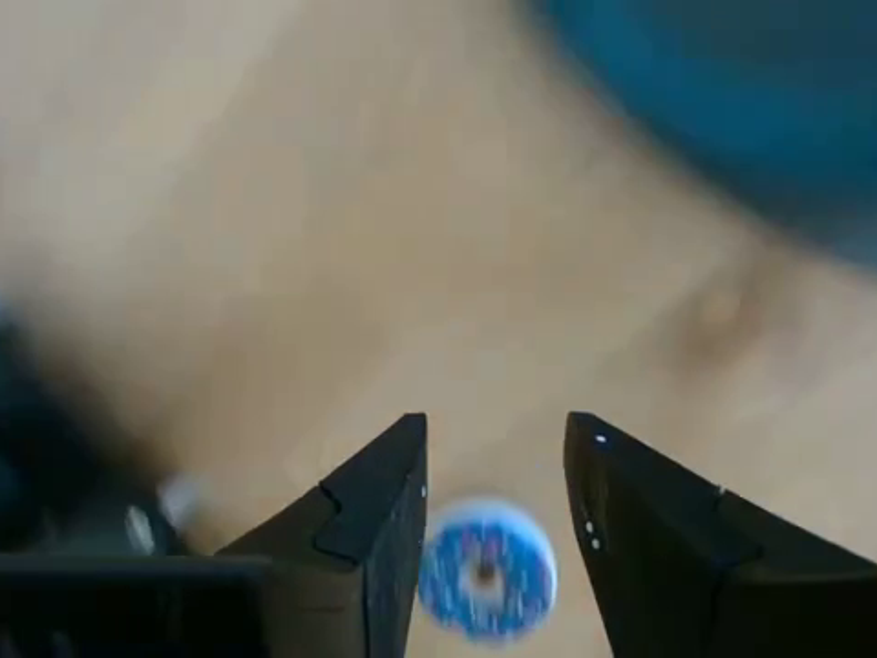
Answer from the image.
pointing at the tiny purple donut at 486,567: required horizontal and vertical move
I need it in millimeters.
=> Adjust 12 mm to the right and 96 mm down.
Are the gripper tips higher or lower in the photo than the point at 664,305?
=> The gripper tips are lower in the photo.
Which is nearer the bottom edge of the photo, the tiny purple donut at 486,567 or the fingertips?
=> The tiny purple donut at 486,567 is closer to the bottom edge than the fingertips.
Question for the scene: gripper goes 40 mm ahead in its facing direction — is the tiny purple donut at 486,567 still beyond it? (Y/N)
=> Y
